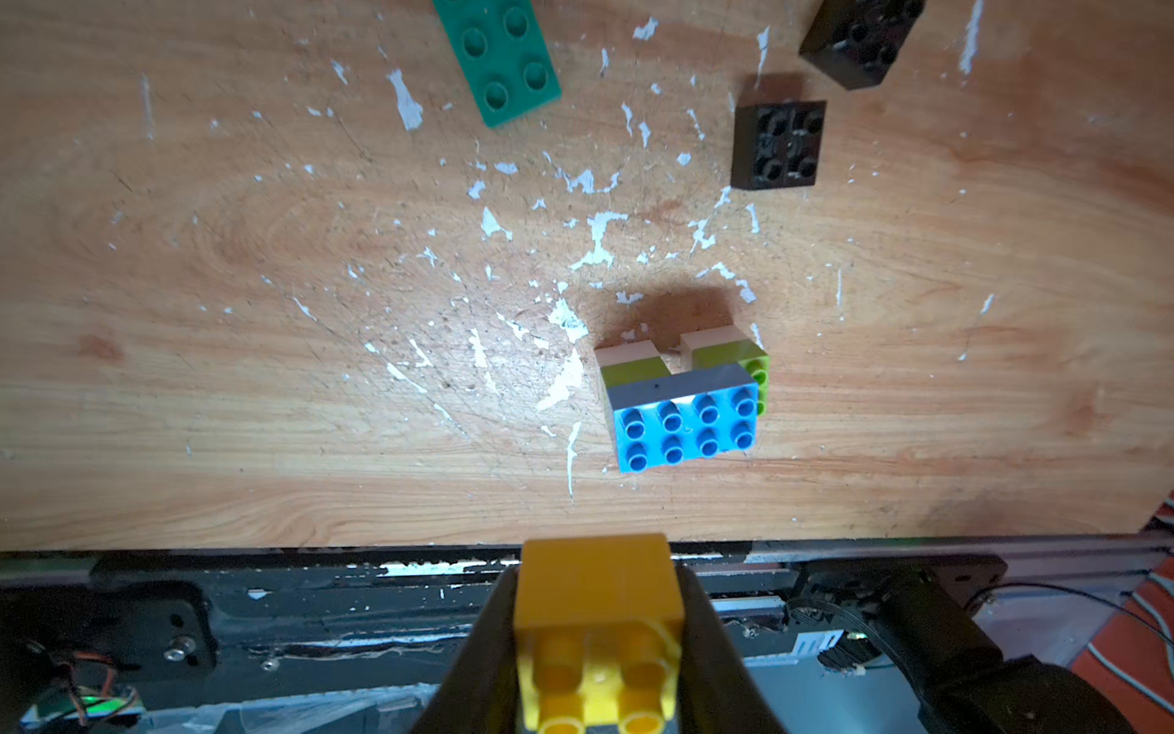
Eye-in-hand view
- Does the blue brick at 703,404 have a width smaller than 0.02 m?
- No.
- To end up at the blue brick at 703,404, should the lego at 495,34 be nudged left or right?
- Right.
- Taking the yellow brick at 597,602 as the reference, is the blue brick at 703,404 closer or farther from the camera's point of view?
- Farther.
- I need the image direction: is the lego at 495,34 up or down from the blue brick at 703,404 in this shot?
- Up.
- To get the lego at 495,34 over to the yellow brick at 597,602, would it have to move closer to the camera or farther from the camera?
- Closer.
